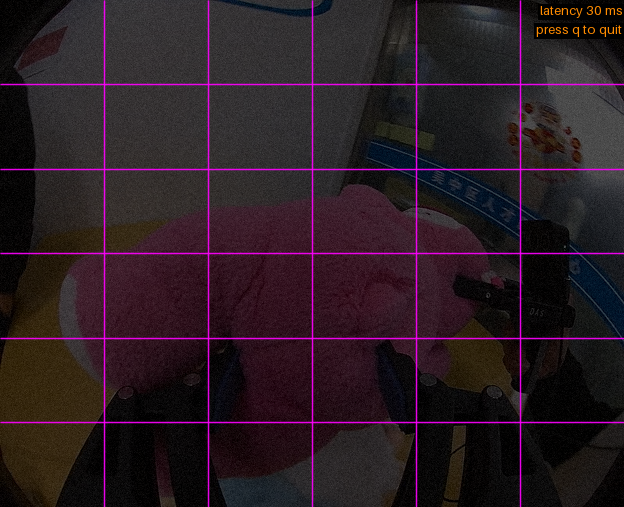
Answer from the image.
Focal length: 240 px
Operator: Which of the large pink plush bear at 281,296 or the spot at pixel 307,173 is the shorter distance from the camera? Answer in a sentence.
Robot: Of the large pink plush bear at 281,296 and the spot at pixel 307,173, the camera is closer to the large pink plush bear at 281,296.
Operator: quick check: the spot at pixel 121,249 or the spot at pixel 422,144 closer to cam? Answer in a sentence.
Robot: In the comparison between the spot at pixel 121,249 and the spot at pixel 422,144, the closer to the camera is the spot at pixel 121,249.
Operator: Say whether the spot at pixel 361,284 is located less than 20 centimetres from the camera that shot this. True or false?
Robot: True.
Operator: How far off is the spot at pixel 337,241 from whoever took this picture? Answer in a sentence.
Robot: The scene depth at the spot at pixel 337,241 is 11.2 centimetres.
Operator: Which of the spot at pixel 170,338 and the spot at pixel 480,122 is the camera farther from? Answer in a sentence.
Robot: As for the spot at pixel 170,338 and the spot at pixel 480,122, the farther away is the spot at pixel 480,122.
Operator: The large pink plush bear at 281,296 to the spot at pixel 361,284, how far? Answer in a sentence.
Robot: Measured point to point, the large pink plush bear at 281,296 and the spot at pixel 361,284 are 3.7 centimetres apart.
